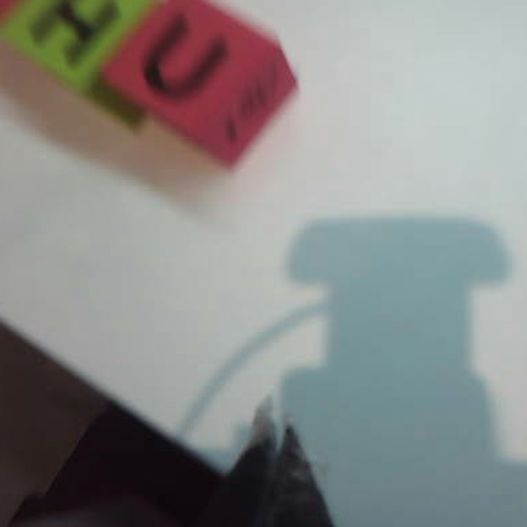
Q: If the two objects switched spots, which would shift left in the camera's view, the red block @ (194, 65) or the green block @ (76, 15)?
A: The red block.
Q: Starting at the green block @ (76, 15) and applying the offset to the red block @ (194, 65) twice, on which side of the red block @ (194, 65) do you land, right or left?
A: Right.
